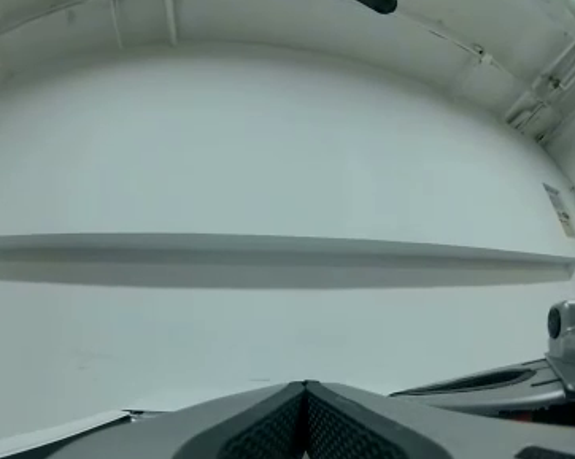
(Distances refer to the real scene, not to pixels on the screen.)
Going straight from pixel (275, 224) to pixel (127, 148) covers 69.9 cm.
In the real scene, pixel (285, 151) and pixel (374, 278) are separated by 63.3 cm, point to point.
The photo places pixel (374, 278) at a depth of 92.5 cm.
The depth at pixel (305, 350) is 75.6 cm.
